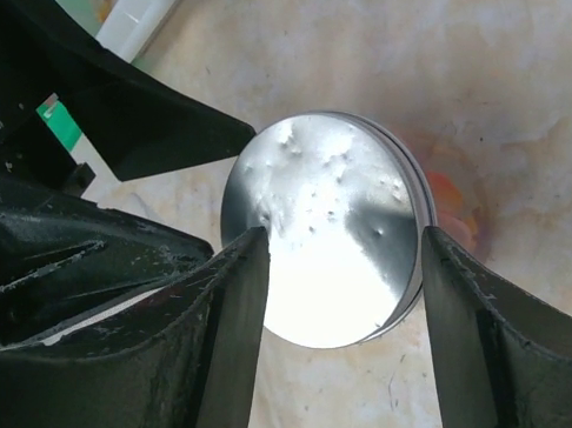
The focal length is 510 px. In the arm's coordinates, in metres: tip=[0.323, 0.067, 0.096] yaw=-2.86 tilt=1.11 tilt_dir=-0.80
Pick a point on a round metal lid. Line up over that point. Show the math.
Round metal lid: pixel (326, 181)
Spot straight below the gripper: (384, 233)
Error right in the image ≈ -0.022 m
Error up in the image ≈ 0.017 m
Image right, in the arm's axes = (cos(yaw), sin(yaw)) = (cos(-2.86), sin(-2.86)) = (-0.961, -0.278)
Image up, in the arm's axes = (-sin(yaw), cos(yaw)) = (0.278, -0.961)
Move = error right × image right + error up × image up = -0.022 × (-0.961, -0.278) + 0.017 × (0.278, -0.961) = (0.026, -0.010) m
Goal = tip + move = (0.323, 0.067) + (0.026, -0.010) = (0.349, 0.057) m
Length of the move = √(0.026² + (-0.010)²) = 0.028 m
Lined up before moving (within 0.02 m)? 0.028 ≥ 0.02, so no
